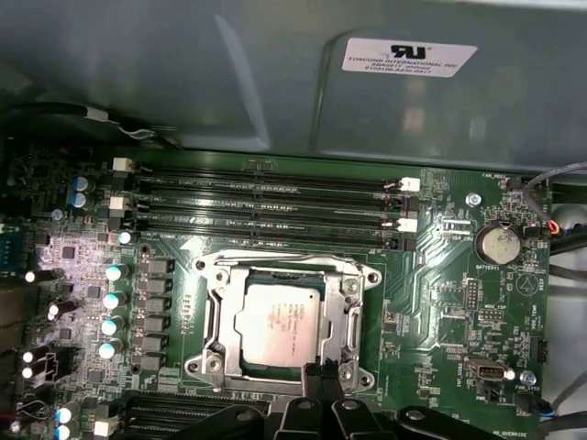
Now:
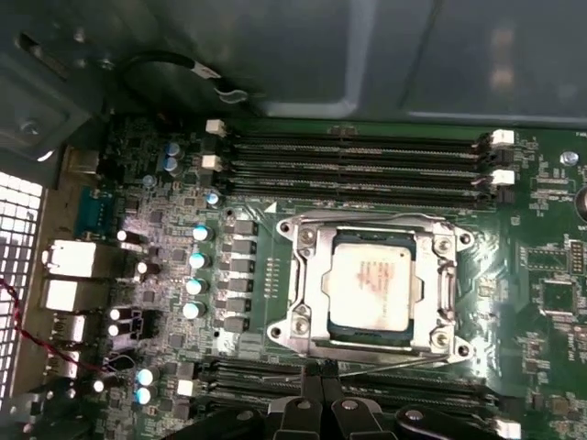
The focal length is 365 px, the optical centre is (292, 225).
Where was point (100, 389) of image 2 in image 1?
[17, 429]
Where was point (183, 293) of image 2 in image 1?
[100, 332]
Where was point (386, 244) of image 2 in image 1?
[297, 285]
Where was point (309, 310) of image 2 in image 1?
[223, 347]
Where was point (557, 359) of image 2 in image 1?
[447, 386]
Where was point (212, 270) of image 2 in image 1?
[129, 307]
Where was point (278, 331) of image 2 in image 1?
[195, 365]
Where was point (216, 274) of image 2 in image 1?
[134, 311]
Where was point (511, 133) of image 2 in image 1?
[417, 180]
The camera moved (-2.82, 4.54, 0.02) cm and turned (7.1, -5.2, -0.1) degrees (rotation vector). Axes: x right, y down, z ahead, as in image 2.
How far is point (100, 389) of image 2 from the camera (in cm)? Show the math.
Match in image 1: (17, 429)
Lens distortion: small
Corrected for the turn = (17, 429) rotated by (-7.1, 5.2, 0.1) degrees = (47, 477)
Parallax in y = 477 − 389 = 88 px
Pixels from centre = 477 − 225 = 252 px
Depth = (focal length × move down − pixels from centre × move ahead) / parallax = (365 × 4.54 − 252 × 0.02) / 88 = (1657.1 − 5.04) / 88 = 1652.06 / 88 = 18.8 cm
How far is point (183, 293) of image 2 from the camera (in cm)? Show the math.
Match in image 1: (100, 332)
Lens distortion: small
Corrected for the turn = (100, 332) rotated by (-7.1, 5.2, 0.1) degrees = (133, 377)
Parallax in y = 377 − 293 = 84 px
Pixels from centre = 377 − 225 = 152 px
Depth = (focal length × move down − pixels from centre × move ahead) / parallax = (365 × 4.54 − 152 × 0.02) / 84 = (1657.1 − 3.04) / 84 = 1654.06 / 84 = 19.7 cm
